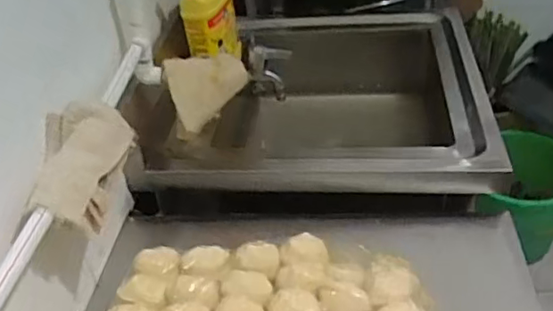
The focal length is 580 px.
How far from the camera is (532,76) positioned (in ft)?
5.16

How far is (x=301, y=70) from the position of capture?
1.36 m

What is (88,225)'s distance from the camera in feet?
2.11

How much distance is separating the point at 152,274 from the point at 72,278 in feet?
0.34

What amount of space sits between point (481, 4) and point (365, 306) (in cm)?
138.4

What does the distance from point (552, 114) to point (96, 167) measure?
1405 mm

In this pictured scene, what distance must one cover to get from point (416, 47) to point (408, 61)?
0.04 metres

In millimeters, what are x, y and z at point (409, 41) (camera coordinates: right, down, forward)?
(293, -251, 1274)

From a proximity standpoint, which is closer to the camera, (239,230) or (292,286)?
(292,286)

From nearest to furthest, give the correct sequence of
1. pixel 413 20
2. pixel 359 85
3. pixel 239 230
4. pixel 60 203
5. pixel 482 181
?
pixel 60 203 < pixel 482 181 < pixel 239 230 < pixel 413 20 < pixel 359 85

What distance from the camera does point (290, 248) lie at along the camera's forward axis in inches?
28.91

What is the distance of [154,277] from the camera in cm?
73.5

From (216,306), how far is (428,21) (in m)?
0.81

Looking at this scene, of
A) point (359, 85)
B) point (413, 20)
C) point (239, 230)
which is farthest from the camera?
point (359, 85)

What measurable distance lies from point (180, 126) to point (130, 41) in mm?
153

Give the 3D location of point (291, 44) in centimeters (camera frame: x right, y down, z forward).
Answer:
(3.5, -26.3, 137.2)

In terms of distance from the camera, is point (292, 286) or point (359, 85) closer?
point (292, 286)

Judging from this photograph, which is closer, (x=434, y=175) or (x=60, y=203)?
(x=60, y=203)

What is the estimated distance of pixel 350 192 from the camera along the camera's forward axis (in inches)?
36.58

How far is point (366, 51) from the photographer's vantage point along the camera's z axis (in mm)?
1315

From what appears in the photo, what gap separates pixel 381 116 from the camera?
1316 millimetres

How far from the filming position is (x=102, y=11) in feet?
2.93

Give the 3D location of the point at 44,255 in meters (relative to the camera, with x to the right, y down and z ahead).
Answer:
(-0.276, 0.119, 0.702)
